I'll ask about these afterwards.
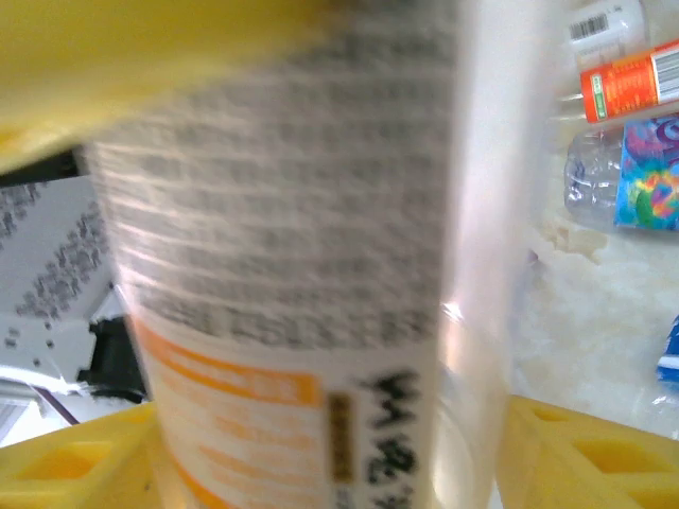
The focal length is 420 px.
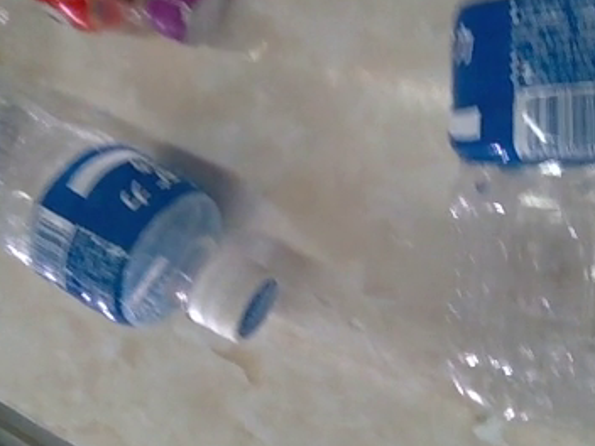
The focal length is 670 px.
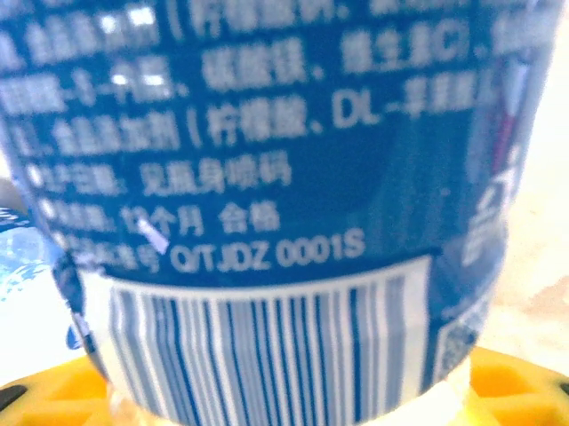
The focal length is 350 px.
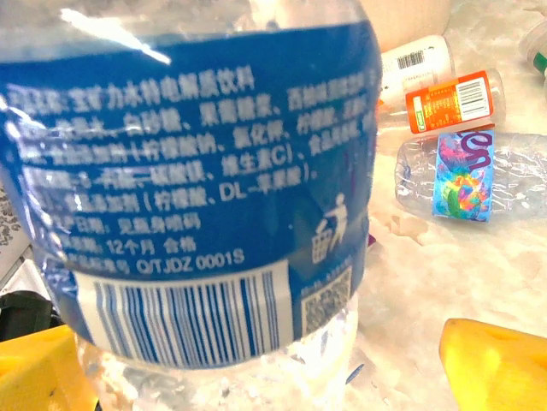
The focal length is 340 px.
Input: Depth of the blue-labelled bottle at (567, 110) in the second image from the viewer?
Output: Its depth is about 16.4cm.
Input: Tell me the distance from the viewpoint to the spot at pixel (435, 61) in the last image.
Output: It's roughly 35.7cm from the lens.
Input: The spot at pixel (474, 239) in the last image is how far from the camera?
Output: Close to 32.3cm.
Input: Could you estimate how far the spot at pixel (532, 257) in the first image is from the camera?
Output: 36.6cm, roughly.
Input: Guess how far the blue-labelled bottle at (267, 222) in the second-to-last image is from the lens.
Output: Around 4.9cm.
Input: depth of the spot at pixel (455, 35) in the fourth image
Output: That's 43.4cm.
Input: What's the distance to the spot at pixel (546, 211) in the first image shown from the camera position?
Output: Looks like 37.5cm.
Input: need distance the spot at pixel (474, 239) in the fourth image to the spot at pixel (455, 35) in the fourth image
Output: That's roughly 28.2cm.
